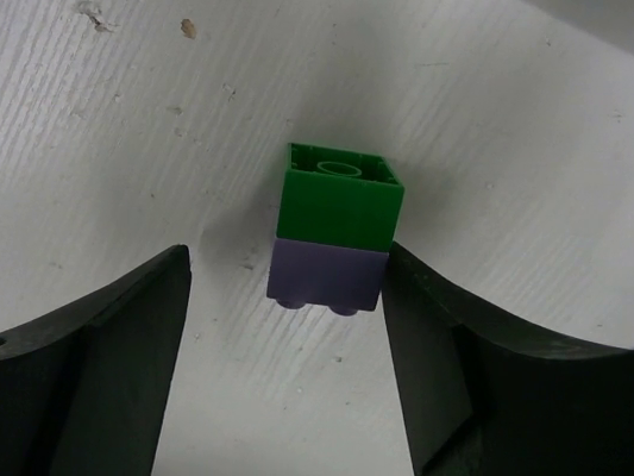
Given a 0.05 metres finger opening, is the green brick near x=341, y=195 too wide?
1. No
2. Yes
1. No
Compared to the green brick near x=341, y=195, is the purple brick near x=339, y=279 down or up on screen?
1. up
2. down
2. down
